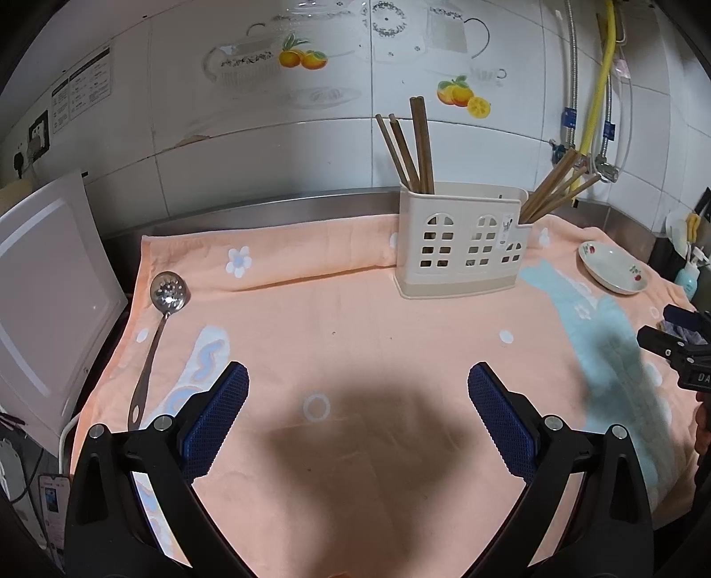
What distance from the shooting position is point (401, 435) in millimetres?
207

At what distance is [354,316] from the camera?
333 millimetres

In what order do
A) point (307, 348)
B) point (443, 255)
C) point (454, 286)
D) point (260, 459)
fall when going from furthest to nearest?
1. point (454, 286)
2. point (443, 255)
3. point (307, 348)
4. point (260, 459)

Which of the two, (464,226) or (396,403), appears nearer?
(396,403)

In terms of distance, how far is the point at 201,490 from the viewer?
151 mm

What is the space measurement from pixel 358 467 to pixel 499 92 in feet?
1.753

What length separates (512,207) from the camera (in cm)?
28.9

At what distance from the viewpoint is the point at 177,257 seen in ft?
1.139

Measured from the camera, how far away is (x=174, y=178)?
0.321m

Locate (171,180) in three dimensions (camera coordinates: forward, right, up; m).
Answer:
(0.321, -0.283, 0.161)

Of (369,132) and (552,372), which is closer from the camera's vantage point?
(552,372)

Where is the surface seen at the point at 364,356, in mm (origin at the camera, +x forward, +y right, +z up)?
(281, 6, -72)

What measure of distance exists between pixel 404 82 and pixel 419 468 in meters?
0.452

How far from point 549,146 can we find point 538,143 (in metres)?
0.032

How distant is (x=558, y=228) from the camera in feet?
1.463

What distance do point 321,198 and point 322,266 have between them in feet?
0.317

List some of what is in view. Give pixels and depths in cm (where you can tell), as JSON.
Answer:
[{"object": "cream utensil holder", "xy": [460, 242], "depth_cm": 31.4}, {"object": "slotted steel spoon", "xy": [162, 320], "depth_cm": 32.1}, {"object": "white floral dish", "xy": [613, 267]}, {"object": "peach towel", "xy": [356, 347], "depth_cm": 29.1}, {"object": "white board", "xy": [45, 307]}]

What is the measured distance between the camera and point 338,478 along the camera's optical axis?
6.93 inches
